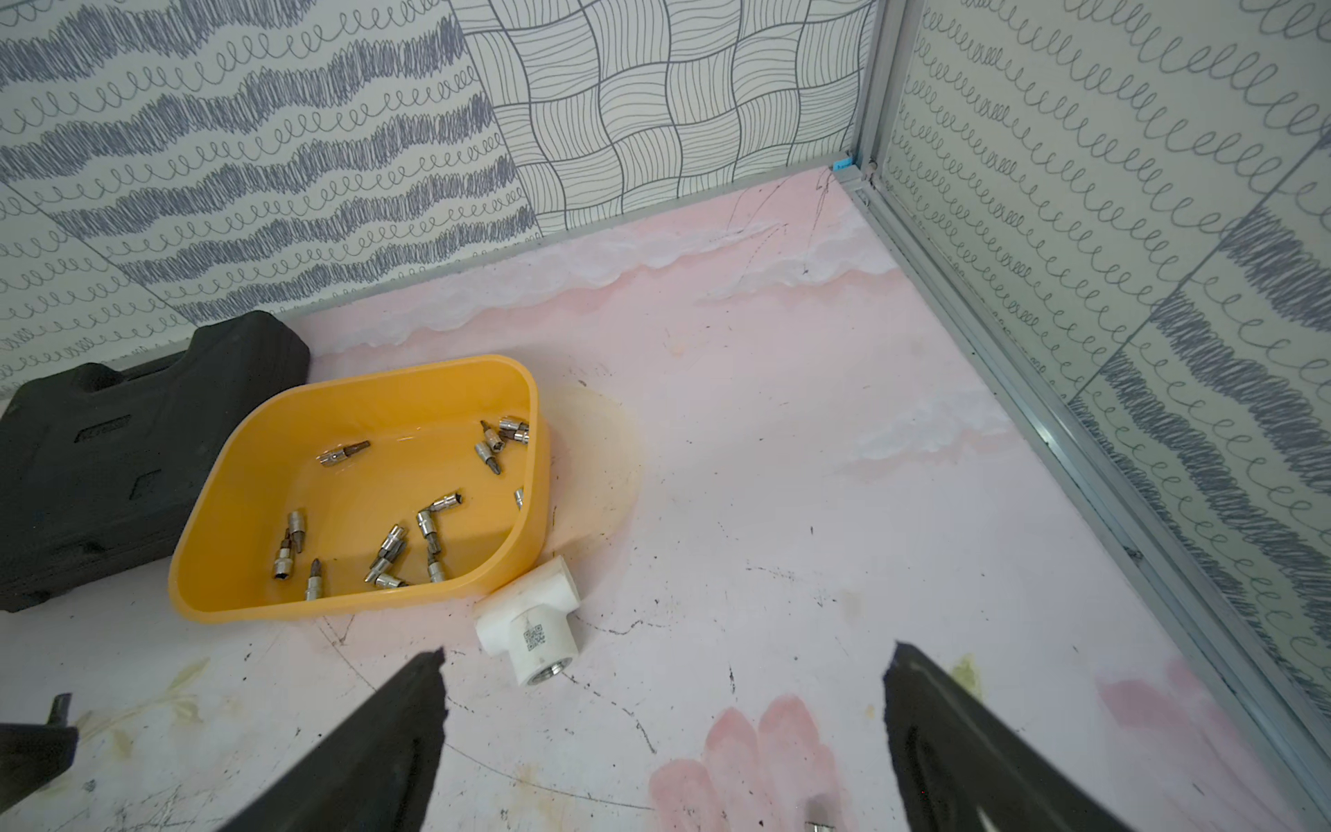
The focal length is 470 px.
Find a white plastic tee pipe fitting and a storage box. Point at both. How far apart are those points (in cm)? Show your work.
White plastic tee pipe fitting: pixel (524, 613), depth ≈ 28.3 cm
Storage box: pixel (418, 411), depth ≈ 39.2 cm
Difference in the image plane ≈ 16.6 cm
Depth difference = 39.2 - 28.3 = 10.9 cm
Distance = sqrt(difference in the image plane^2 + depth difference^2) = sqrt(16.6^2 + 10.9^2) = 19.9 cm
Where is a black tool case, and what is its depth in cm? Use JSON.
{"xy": [113, 440], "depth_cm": 36.7}
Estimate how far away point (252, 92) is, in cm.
38.9
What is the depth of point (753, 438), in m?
0.362
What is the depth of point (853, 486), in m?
0.332
